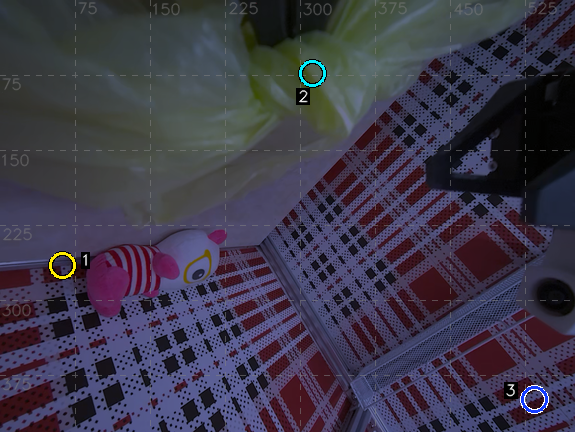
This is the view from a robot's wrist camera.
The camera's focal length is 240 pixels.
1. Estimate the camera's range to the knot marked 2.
Roughly 6.8 cm from the viewpoint.
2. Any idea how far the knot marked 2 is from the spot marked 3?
Somewhere around 67.5 cm.
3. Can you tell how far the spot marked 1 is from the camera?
Roughly 35.9 cm.
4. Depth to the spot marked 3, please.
I'd estimate 42.8 cm.
